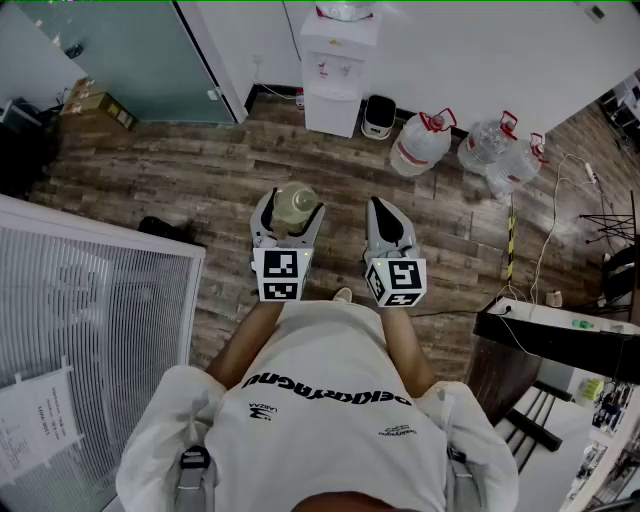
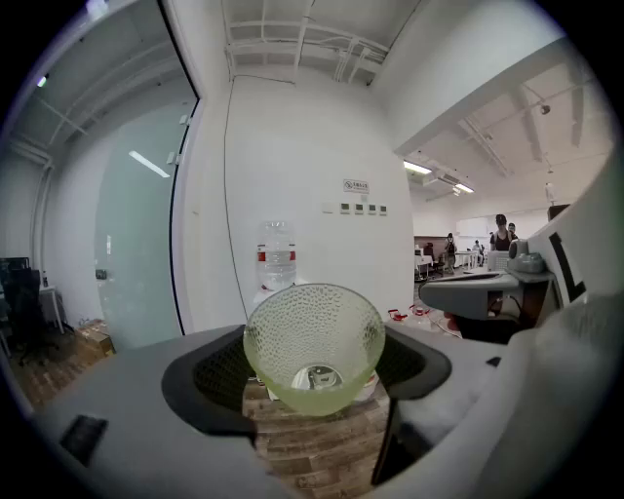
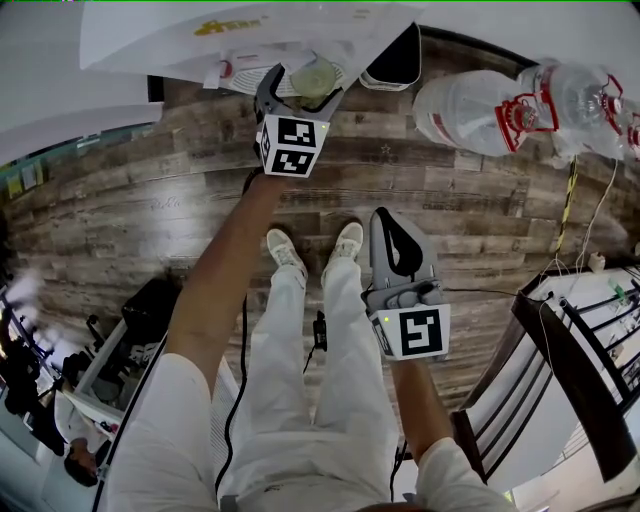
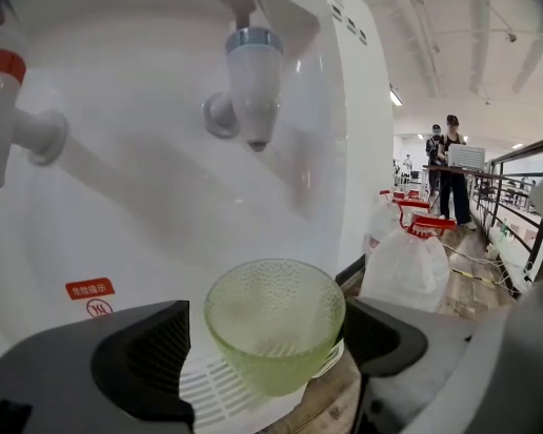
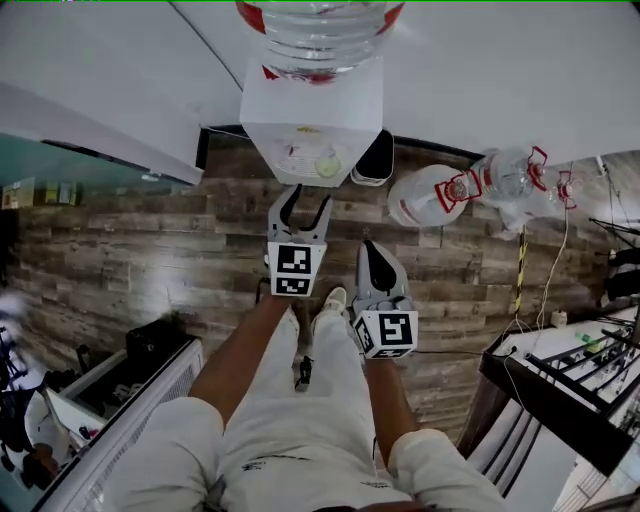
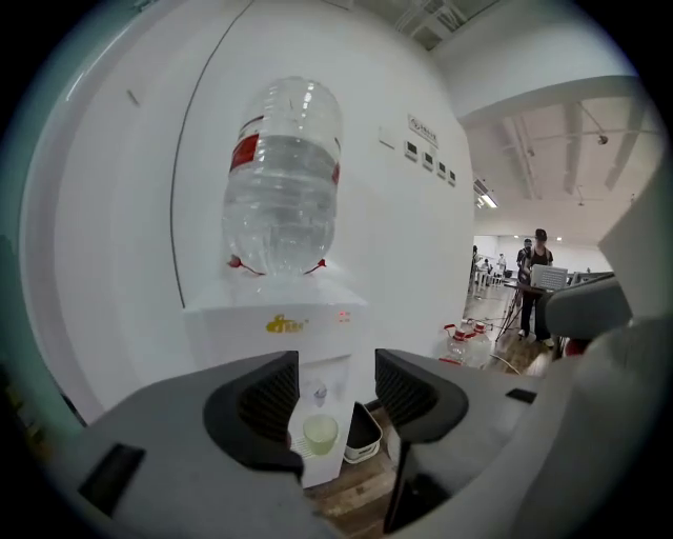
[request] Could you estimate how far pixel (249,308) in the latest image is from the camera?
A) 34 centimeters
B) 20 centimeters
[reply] B
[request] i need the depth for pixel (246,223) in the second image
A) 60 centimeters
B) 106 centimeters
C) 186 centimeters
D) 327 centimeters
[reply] B
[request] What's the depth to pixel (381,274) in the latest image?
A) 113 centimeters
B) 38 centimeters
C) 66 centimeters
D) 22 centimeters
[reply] C
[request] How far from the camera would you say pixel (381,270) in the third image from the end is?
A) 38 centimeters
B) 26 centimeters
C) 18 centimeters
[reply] A
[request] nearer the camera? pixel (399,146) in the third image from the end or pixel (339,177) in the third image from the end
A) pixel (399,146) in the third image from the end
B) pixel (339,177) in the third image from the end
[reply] B
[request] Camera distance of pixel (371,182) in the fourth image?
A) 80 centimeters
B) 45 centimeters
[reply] A
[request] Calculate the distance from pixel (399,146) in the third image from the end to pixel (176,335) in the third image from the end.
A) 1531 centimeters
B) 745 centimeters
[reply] B
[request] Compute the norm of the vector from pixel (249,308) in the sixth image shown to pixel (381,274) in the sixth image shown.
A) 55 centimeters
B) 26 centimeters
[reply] A
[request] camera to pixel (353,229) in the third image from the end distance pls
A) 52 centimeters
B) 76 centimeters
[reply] B
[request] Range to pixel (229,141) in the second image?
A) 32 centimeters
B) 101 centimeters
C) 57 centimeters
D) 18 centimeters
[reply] B
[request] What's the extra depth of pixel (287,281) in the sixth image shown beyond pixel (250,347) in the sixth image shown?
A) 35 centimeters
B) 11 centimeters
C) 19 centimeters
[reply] B
